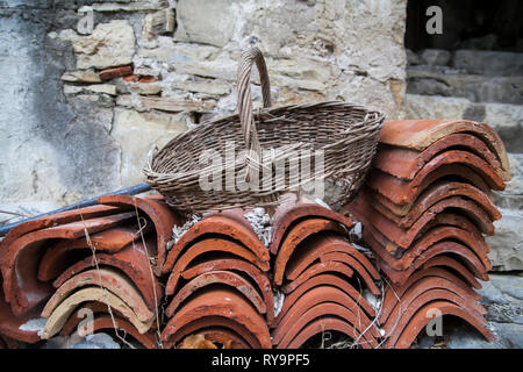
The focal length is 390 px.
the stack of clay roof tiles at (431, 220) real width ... 10.6 in.
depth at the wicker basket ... 31.3 in.
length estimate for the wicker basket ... 18.7 in.
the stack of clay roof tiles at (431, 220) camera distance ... 28.3 in.
